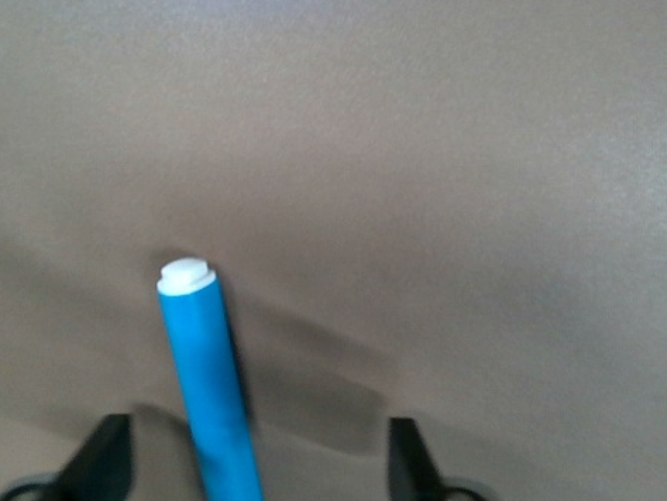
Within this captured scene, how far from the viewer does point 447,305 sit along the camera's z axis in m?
0.151

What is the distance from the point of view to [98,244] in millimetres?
142

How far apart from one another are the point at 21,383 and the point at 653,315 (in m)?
0.179

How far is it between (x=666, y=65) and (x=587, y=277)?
2.18 inches

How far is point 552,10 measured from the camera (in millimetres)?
131

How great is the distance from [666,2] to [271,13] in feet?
0.306

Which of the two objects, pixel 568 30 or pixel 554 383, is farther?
pixel 554 383

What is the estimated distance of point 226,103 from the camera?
134 mm

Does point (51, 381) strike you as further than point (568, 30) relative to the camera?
Yes

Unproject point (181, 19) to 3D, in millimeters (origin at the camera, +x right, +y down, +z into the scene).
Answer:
(-37, -56, 128)

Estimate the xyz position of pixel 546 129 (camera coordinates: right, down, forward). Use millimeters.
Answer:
(53, -30, 138)

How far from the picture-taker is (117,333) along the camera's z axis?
5.89 inches

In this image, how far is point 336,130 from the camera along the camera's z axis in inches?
5.37

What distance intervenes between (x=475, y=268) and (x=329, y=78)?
63mm

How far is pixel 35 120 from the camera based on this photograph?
0.133 metres

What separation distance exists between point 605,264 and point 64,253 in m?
0.145

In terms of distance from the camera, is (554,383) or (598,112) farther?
(554,383)

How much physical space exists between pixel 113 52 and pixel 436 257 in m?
0.097

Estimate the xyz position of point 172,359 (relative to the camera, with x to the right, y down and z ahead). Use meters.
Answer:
(-0.045, 0.031, 0.152)

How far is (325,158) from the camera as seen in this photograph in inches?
5.45

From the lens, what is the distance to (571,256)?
14.8cm
